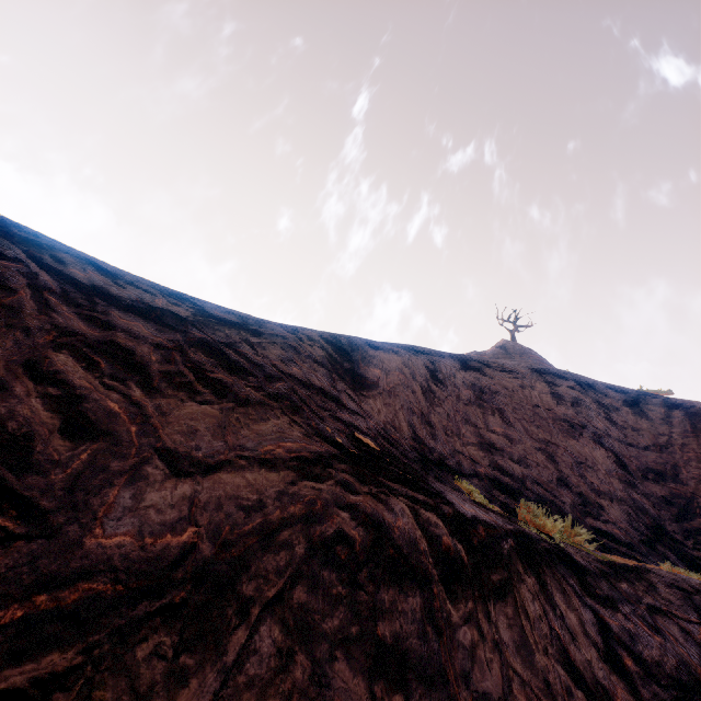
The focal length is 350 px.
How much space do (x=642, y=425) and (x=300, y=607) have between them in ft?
42.3

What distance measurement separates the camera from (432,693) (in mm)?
2131

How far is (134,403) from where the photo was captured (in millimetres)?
2898

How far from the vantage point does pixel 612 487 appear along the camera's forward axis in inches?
333

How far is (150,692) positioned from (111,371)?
235 cm

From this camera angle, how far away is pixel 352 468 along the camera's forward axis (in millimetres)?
3441

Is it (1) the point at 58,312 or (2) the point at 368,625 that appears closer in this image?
(2) the point at 368,625

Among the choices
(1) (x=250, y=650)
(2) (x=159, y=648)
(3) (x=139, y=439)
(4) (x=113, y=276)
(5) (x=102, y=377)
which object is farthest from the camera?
(4) (x=113, y=276)

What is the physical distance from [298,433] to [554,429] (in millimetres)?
8526

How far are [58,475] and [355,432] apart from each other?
336 centimetres

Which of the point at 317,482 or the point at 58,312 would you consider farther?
the point at 58,312

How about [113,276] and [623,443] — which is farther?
[623,443]

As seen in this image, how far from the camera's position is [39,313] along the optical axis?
3105 millimetres

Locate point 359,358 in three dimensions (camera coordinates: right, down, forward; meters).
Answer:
(0.20, 0.18, 7.68)

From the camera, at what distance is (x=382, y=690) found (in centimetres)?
201

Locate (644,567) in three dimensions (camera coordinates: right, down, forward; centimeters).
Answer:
(437, 323, 520)

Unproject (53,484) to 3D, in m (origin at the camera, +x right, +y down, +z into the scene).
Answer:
(-1.72, 0.78, 2.03)

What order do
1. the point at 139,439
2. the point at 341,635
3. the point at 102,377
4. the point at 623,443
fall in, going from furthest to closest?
the point at 623,443 > the point at 102,377 > the point at 139,439 > the point at 341,635

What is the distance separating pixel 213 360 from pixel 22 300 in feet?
5.83

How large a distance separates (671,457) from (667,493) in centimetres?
140

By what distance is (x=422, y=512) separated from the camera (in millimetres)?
3176

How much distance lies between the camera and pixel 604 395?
1191 centimetres

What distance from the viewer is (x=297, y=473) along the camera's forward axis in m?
3.04
